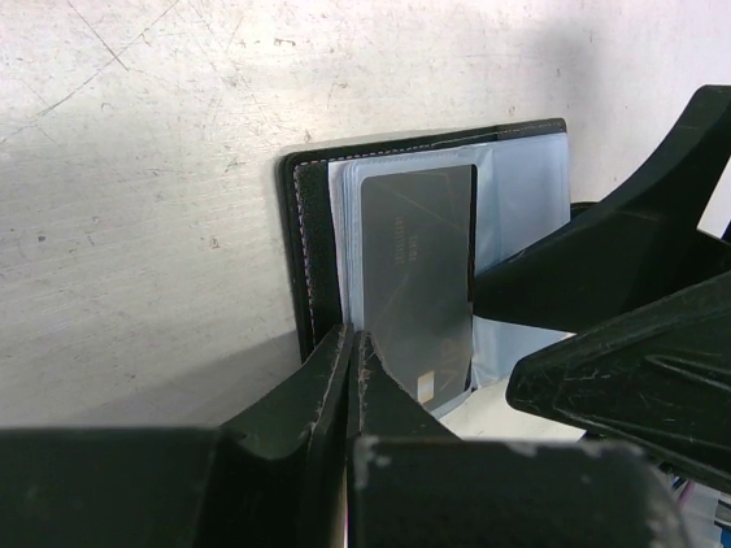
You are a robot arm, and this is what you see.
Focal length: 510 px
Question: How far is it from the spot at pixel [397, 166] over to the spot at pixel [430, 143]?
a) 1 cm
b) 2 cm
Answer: b) 2 cm

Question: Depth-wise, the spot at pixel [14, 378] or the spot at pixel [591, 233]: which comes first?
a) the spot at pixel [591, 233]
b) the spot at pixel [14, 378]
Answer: b) the spot at pixel [14, 378]

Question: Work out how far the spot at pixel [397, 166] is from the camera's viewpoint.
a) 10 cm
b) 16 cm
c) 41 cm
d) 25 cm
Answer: b) 16 cm

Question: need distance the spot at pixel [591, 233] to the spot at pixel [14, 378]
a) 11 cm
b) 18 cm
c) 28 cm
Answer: b) 18 cm

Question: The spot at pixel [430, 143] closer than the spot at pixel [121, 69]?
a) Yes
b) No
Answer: b) No

